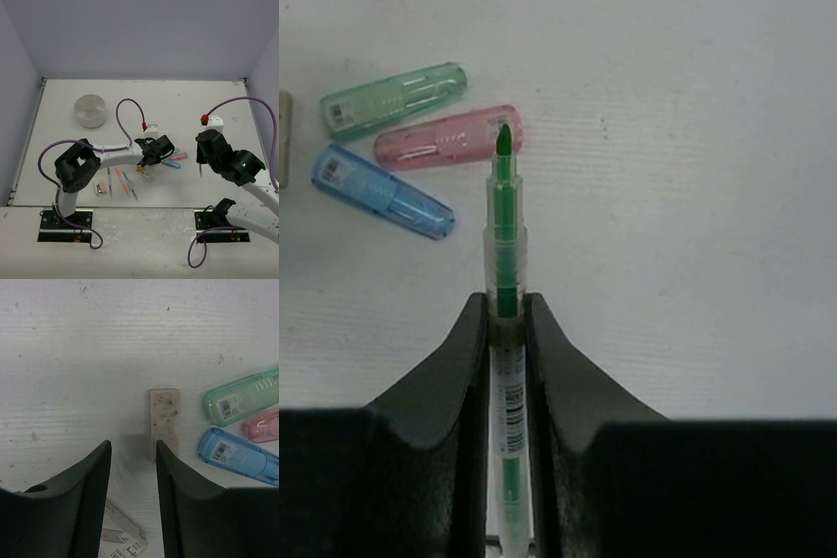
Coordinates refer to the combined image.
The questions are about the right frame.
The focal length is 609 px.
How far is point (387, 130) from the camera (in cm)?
35.1
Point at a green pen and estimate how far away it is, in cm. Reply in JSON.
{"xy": [504, 211], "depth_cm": 12.8}
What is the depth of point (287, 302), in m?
0.352
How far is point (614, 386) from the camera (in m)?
0.088
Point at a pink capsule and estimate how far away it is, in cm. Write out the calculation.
Position in the image: (446, 137)
Endpoints: (375, 157), (521, 126)
Apparent span = sqrt((521 - 375)^2 + (157 - 126)^2) = 149 px
Real span ≈ 8.5 cm
Distance from the camera = focal length * real span / apparent span = 609 * 8.5 / 149 = 34.7 cm
